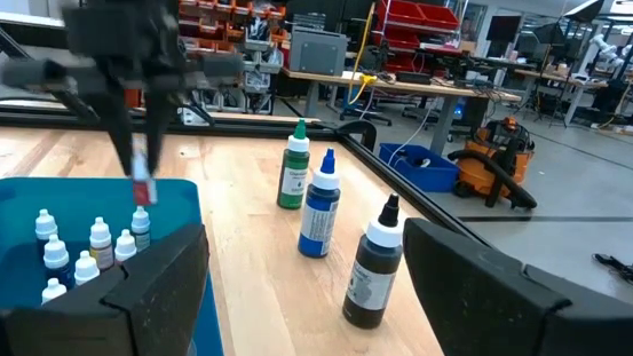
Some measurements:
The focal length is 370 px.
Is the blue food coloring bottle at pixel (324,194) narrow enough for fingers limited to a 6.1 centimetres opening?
Yes.
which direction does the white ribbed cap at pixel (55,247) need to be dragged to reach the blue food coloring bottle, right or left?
Right.
